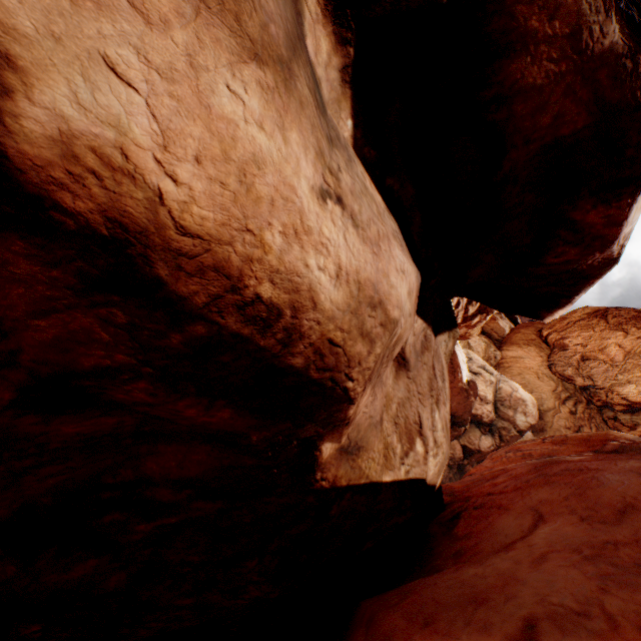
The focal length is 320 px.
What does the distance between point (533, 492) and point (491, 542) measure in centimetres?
136

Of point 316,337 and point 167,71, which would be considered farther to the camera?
point 316,337

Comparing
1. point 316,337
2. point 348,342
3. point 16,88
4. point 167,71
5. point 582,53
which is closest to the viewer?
point 16,88

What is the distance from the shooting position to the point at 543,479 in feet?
15.6

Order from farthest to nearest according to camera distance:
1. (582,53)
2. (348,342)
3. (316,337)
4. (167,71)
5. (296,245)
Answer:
(582,53) > (348,342) > (316,337) > (296,245) > (167,71)

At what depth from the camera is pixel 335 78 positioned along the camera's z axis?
2.02 metres

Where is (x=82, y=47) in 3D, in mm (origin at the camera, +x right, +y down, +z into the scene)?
(-656, -752, 883)

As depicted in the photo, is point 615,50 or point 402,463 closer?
point 615,50

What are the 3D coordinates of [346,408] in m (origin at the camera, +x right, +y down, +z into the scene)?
(0.16, 0.56, 2.04)

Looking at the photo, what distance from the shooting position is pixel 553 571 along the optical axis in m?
2.17

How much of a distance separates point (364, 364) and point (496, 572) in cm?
194

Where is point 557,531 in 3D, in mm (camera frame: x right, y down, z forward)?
(2235, 1989, 3023)

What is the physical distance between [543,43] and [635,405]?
38465mm

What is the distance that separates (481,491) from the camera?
18.1ft

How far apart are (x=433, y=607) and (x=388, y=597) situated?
0.66 metres

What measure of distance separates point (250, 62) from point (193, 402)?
1.52 meters

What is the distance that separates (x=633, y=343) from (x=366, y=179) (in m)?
41.3

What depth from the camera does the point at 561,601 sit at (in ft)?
5.82

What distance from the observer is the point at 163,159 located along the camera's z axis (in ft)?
3.54

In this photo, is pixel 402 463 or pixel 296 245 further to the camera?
pixel 402 463

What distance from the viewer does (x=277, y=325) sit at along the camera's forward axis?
5.08ft

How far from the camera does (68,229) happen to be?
1.03m

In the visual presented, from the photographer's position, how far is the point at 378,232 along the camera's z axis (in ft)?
7.11
